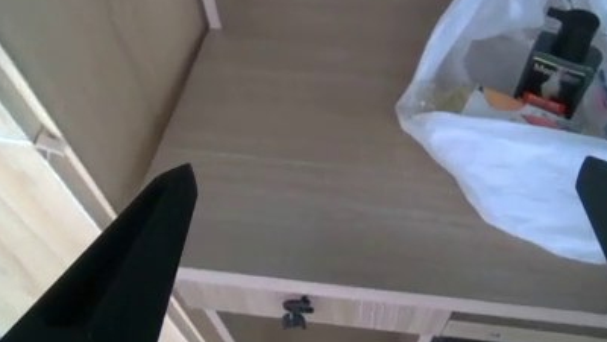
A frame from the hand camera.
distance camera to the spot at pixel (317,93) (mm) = 565
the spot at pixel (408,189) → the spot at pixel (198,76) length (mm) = 272
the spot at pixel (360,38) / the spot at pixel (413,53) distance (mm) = 67
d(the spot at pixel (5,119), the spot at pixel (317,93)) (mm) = 299
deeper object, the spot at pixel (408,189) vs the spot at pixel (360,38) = spot at pixel (360,38)
